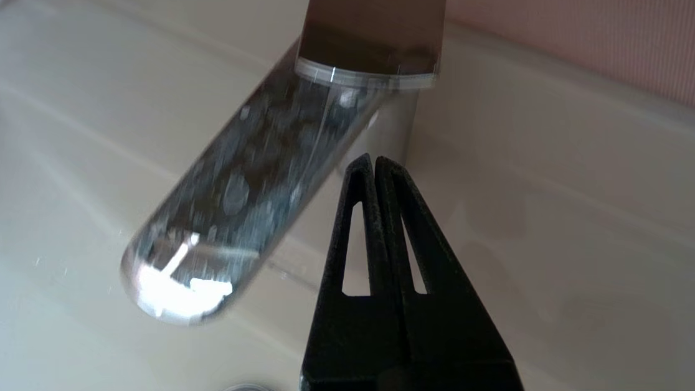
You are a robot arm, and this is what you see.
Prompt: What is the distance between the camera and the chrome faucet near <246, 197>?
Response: 11.7 cm

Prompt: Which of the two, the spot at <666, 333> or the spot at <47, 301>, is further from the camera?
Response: the spot at <47, 301>

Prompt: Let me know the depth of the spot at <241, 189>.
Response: 11.8 cm

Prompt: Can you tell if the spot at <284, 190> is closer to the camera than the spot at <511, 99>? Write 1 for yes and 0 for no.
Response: 1

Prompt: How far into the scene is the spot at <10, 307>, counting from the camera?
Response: 31.4 cm

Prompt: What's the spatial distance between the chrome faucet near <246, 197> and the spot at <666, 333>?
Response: 22.1 cm

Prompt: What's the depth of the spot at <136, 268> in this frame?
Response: 11.5 cm

